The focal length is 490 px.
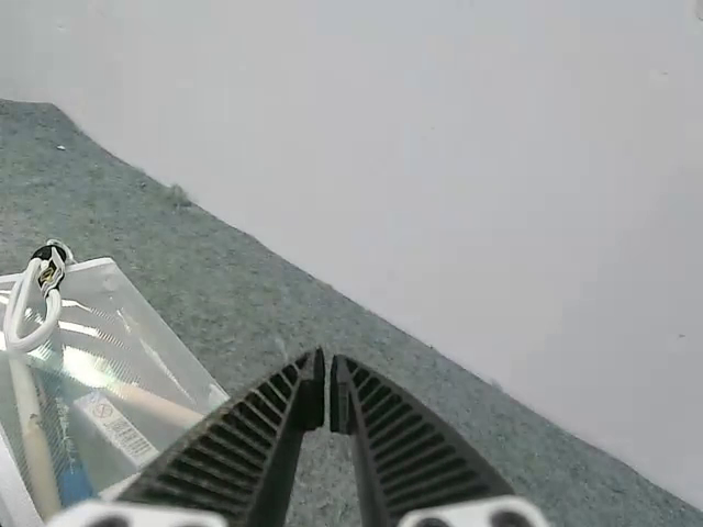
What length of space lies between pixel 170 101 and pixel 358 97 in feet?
0.728

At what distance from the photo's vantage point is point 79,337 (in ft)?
1.120

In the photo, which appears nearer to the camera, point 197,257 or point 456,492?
point 456,492

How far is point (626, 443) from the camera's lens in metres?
0.421

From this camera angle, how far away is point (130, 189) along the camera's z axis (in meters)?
0.535

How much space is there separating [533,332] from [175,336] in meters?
0.294

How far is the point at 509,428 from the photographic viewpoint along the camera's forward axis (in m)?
0.426

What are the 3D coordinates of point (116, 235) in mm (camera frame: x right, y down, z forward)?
(-225, -26, 456)

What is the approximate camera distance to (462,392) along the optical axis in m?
0.441

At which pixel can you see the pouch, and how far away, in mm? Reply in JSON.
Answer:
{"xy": [103, 336], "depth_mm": 350}

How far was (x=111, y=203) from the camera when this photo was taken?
1.640 feet

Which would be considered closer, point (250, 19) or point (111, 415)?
point (111, 415)

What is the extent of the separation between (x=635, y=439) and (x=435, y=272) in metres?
0.217

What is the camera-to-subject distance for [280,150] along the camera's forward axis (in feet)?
1.570

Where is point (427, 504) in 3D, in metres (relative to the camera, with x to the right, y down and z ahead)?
(0.010, 0.038, 0.079)

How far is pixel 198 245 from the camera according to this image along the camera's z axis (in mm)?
491

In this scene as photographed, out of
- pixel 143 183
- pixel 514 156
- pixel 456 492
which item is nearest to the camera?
pixel 456 492

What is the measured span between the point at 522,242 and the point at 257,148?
26.8cm
